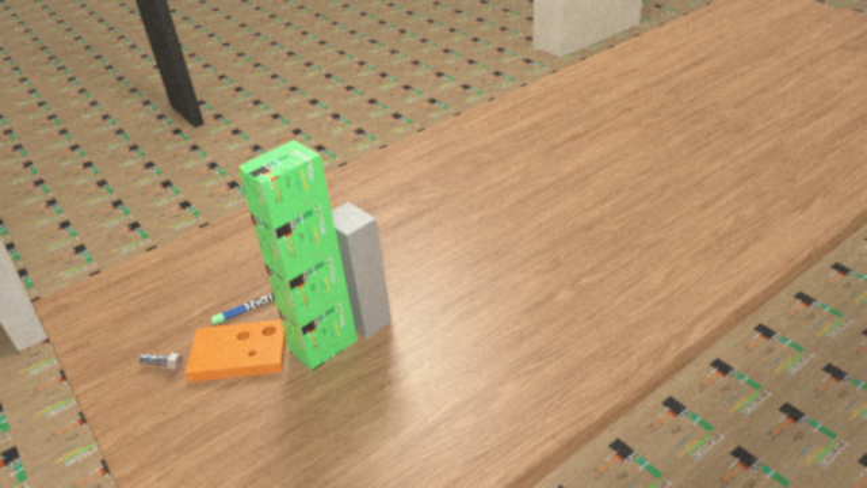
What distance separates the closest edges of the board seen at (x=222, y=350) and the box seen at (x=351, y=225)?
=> about 2.2 inches
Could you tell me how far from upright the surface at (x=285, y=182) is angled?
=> about 1 degree
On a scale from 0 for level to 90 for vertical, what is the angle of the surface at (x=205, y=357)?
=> about 0 degrees
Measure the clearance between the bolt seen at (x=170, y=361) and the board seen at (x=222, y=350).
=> about 0.4 inches
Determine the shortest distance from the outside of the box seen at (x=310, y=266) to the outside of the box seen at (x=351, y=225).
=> about 0.3 inches
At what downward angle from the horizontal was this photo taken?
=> about 38 degrees
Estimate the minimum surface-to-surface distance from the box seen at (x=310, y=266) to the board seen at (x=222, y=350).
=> about 0.2 inches
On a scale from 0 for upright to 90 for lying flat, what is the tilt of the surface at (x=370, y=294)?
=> about 0 degrees
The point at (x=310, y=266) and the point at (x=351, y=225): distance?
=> about 2.1 inches
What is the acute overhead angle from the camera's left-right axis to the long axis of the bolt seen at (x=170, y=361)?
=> about 11 degrees
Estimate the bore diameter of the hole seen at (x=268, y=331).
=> about 0.6 inches
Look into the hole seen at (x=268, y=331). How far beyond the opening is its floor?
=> about 0.4 inches
